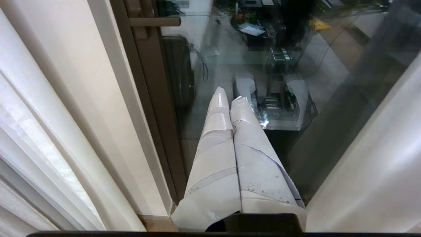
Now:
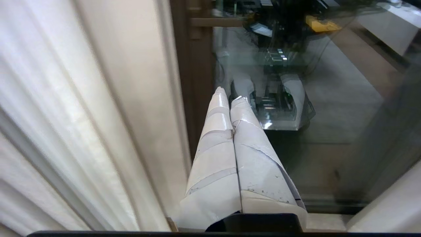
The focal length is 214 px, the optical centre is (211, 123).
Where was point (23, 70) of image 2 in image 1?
out of view
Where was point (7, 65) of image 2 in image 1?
out of view
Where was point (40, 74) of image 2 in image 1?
out of view
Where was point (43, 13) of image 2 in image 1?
out of view
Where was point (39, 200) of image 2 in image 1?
out of view
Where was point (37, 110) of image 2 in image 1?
out of view
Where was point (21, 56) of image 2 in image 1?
out of view
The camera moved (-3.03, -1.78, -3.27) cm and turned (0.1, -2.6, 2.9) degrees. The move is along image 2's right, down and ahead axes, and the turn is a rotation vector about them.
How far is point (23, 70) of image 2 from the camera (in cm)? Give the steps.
Match in image 1: out of view, so can't triangulate
Depth ~ 43.8 cm
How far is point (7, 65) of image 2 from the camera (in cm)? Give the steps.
Match in image 1: out of view, so can't triangulate
Depth ~ 42.3 cm
